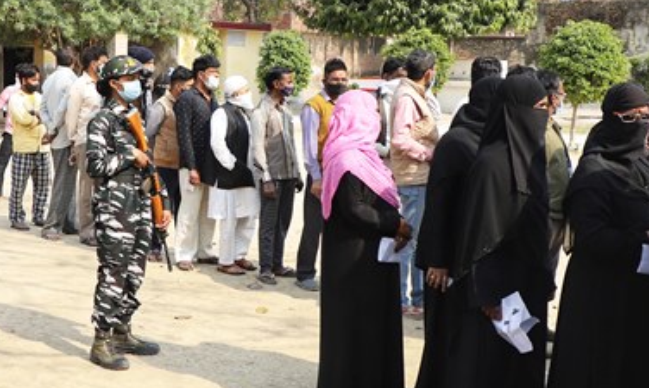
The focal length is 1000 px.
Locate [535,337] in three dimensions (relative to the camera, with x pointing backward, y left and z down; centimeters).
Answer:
(-469, -97, 66)

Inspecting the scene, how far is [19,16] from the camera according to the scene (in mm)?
25777

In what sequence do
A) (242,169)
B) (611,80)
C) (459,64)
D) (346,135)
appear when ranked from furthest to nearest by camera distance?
(459,64), (611,80), (242,169), (346,135)

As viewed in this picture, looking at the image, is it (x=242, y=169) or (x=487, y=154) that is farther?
(x=242, y=169)

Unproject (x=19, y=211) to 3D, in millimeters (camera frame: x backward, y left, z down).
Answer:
(-10608, 3291, 186)

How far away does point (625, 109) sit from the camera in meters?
4.37

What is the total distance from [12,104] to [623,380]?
782 cm

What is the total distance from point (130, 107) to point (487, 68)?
2.42 meters

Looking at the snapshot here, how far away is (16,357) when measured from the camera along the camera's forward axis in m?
6.06

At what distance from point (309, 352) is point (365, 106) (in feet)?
6.50

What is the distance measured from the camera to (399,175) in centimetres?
726

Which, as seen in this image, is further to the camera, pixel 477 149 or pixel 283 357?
pixel 283 357

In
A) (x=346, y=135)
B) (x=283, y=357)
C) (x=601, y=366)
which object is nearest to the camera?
(x=601, y=366)

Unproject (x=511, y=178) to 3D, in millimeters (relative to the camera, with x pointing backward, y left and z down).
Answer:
(-4499, -825, -68)

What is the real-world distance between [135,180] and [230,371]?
1295 mm

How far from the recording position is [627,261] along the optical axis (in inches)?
168

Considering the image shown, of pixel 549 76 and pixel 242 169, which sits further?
pixel 242 169

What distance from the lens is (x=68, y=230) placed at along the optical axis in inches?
410

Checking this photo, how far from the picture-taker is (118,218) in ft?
19.0

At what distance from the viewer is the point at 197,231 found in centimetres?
910

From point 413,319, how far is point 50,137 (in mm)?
4604

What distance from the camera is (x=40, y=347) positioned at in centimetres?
630

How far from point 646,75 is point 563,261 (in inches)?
821
